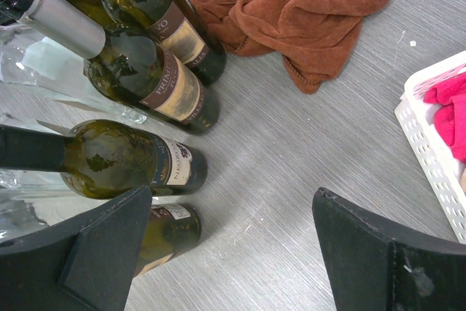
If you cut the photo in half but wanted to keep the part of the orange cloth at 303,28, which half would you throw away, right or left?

Left

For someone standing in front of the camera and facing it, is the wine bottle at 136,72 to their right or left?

Right

